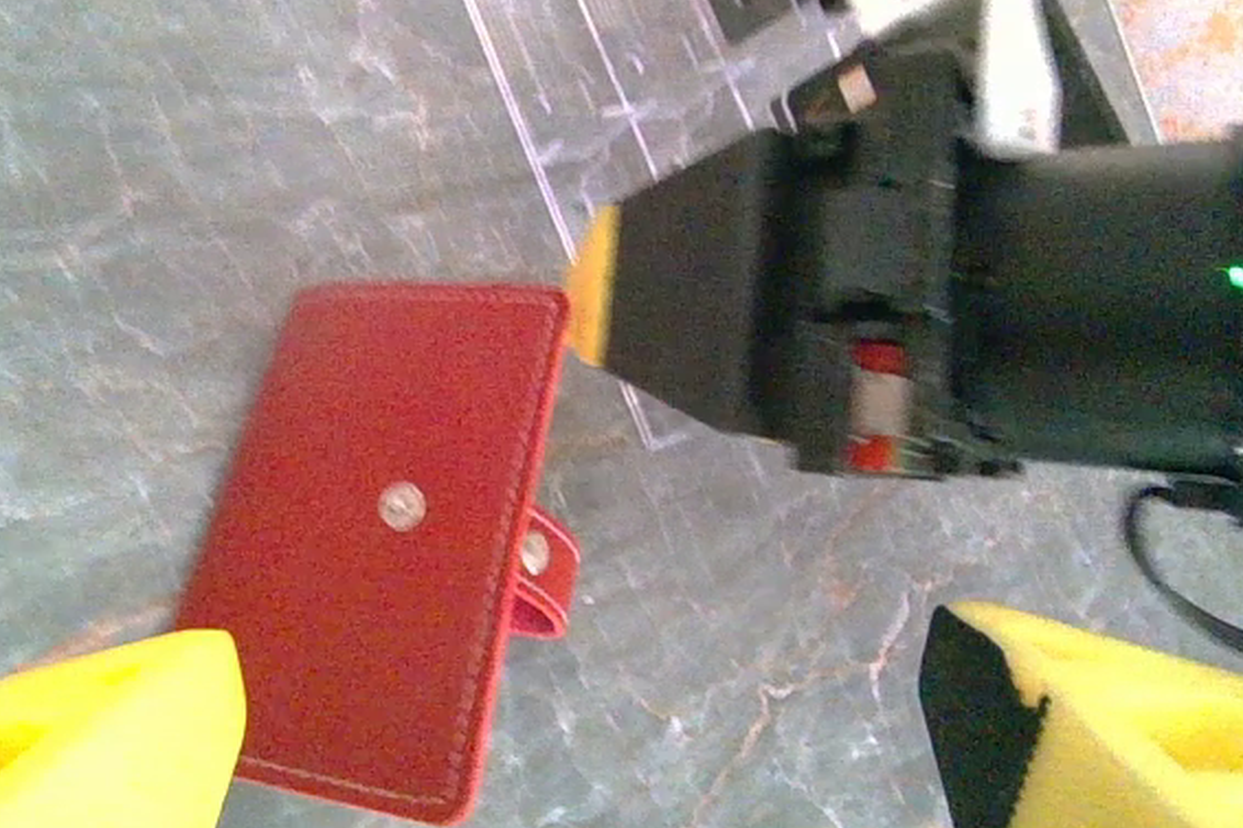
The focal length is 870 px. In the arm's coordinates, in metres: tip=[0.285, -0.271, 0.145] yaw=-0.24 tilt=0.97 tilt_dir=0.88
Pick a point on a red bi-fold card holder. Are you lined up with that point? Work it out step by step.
Red bi-fold card holder: pixel (376, 558)
Where the gripper would land, going straight down: (347, 666)
Offset right in the image ≈ 0.004 m
Offset up in the image ≈ 0.021 m
Image right, in the arm's axes = (cos(yaw), sin(yaw)) = (cos(-0.24), sin(-0.24)) = (0.971, -0.238)
Image up, in the arm's axes = (-sin(yaw), cos(yaw)) = (0.238, 0.971)
Move = offset right × image right + offset up × image up = 0.004 × (0.971, -0.238) + 0.021 × (0.238, 0.971) = (0.009, 0.019) m
Goal = tip + move = (0.285, -0.271) + (0.009, 0.019) = (0.294, -0.252) m
Length of the move = √(0.009² + 0.019²) = 0.021 m
Lined up (within 0.02 m)? 0.021 ≥ 0.02, so no
